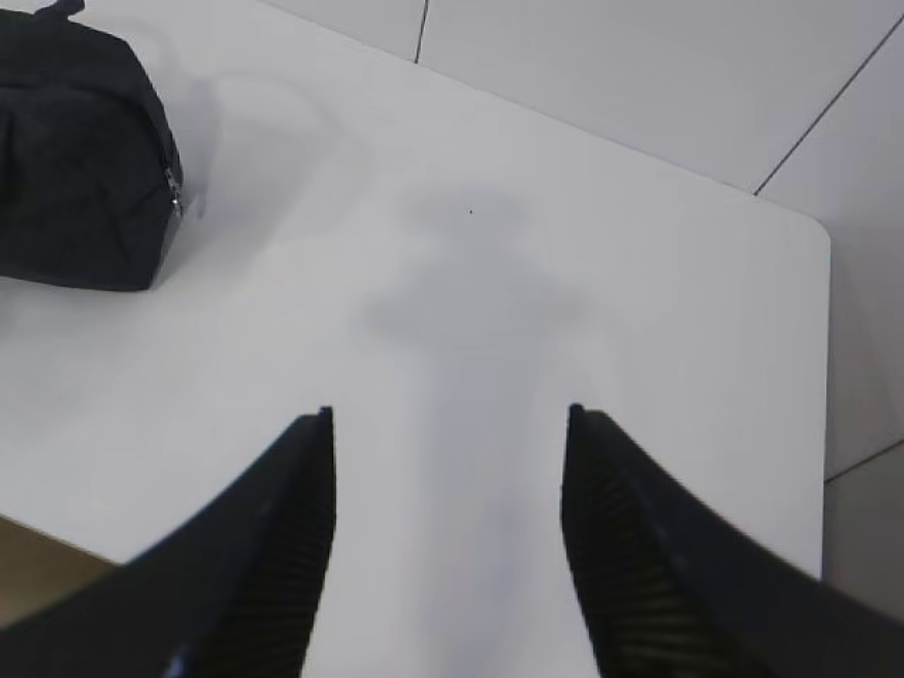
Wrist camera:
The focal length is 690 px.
Operator: Quick one: fingertip distance to the lunch bag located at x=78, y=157?
a) 17.7 in
b) 8.7 in
c) 4.3 in
Robot: a)
